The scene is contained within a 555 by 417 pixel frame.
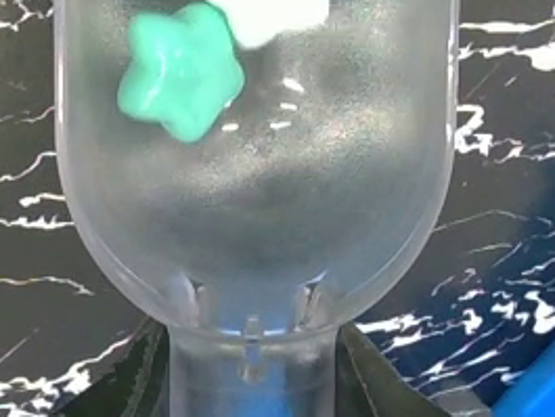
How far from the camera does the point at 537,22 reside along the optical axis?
292 millimetres

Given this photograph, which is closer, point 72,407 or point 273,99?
point 72,407

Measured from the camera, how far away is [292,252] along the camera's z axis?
11.9 centimetres

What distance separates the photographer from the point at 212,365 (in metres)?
0.117

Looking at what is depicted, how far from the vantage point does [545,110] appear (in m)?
0.327

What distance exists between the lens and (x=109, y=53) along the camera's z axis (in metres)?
0.116

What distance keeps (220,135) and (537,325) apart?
14.50 inches

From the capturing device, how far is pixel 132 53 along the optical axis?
116mm

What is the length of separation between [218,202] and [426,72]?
0.118 feet

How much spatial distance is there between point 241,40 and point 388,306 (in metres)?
0.273

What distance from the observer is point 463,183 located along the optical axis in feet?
1.106

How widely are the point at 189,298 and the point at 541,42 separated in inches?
8.84

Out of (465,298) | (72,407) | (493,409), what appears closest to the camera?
(72,407)

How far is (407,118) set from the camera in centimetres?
12.1

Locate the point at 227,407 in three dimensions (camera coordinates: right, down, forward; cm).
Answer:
(-0.7, 2.8, 11.7)

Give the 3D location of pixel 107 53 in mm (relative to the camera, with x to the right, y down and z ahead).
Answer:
(-24, -22, 116)

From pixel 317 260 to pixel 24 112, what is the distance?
144 millimetres

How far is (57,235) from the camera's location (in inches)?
10.63

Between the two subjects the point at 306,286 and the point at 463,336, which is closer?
the point at 306,286

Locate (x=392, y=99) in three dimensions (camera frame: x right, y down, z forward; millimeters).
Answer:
(17, -16, 121)

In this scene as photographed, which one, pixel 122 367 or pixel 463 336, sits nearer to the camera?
pixel 122 367

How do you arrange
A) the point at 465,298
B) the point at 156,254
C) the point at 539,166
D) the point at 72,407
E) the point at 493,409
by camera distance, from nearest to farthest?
the point at 72,407, the point at 156,254, the point at 539,166, the point at 465,298, the point at 493,409
